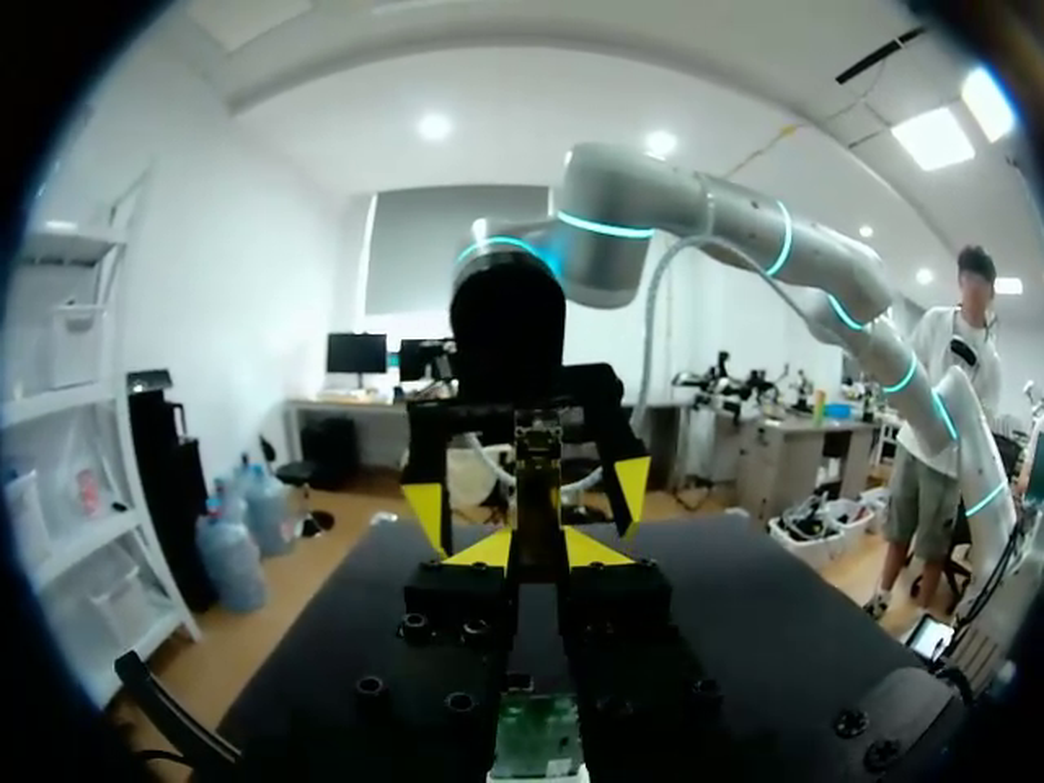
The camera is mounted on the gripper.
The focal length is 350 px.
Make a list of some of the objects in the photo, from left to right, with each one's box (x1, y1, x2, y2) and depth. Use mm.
blue water bottle: [245, 465, 297, 558], 1307 mm
black stool: [259, 437, 334, 537], 1605 mm
gray desk: [284, 395, 409, 470], 2758 mm
black computer monitor: [326, 333, 387, 374], 2578 mm
gray window blind: [365, 186, 548, 315], 2633 mm
gray desk: [737, 418, 878, 524], 1449 mm

